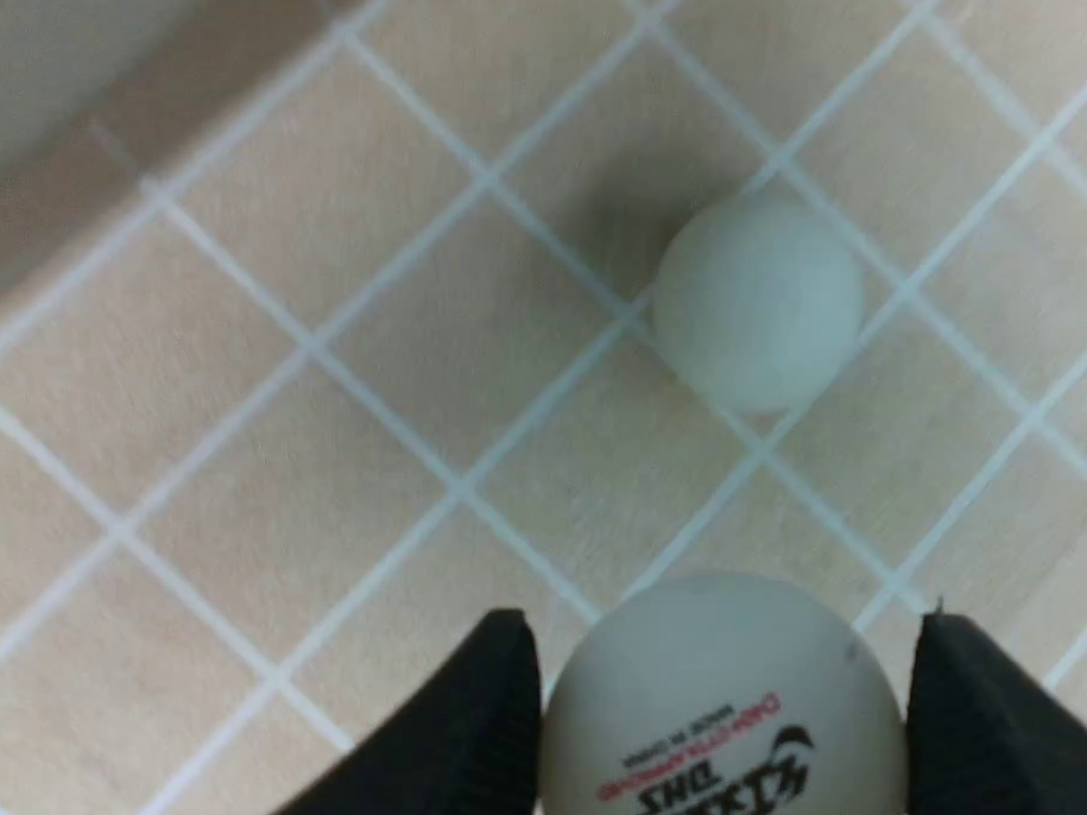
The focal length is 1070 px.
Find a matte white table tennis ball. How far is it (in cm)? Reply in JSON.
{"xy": [721, 718], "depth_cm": 9.7}
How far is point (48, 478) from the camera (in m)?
0.20
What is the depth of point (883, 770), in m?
0.11
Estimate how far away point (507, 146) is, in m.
0.22
